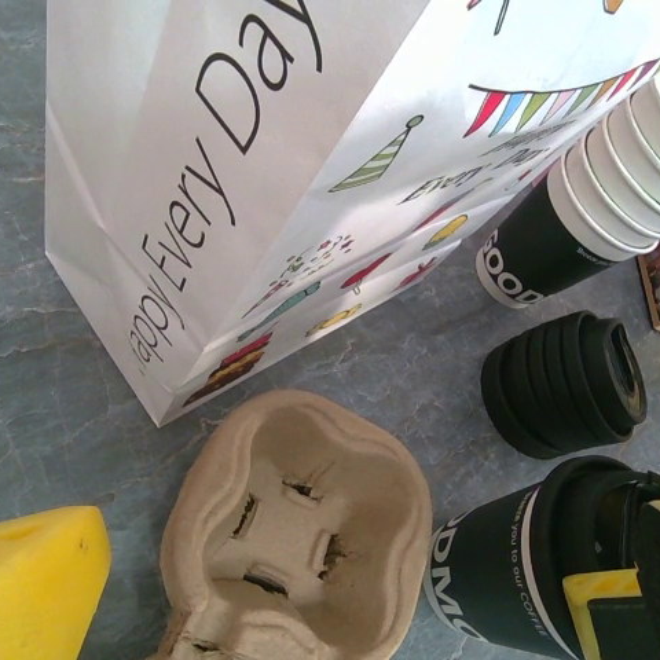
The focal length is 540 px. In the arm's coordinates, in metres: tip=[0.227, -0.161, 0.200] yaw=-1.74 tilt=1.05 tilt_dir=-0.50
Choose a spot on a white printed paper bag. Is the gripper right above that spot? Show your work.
White printed paper bag: at (259, 158)
Spot straight below the gripper: (196, 582)
Offset right in the image ≈ -0.026 m, ignoring height (the point only appears right of the landing spot because of the viewpoint)
Offset up in the image ≈ 0.077 m
Image right, in the arm's axes = (cos(yaw), sin(yaw)) = (cos(-1.74), sin(-1.74)) = (-0.168, -0.986)
Image up, in the arm's axes = (-sin(yaw), cos(yaw)) = (0.986, -0.168)
Move = offset right · image right + offset up · image up = -0.026 · (-0.168, -0.986) + 0.077 · (0.986, -0.168) = (0.080, 0.013) m
New position = tip + move = (0.227, -0.161) + (0.080, 0.013) = (0.307, -0.148) m
Distance to move = √(0.080² + 0.013²) = 0.081 m
Lined up (within 0.02 m)? 0.081 ≥ 0.02, so no
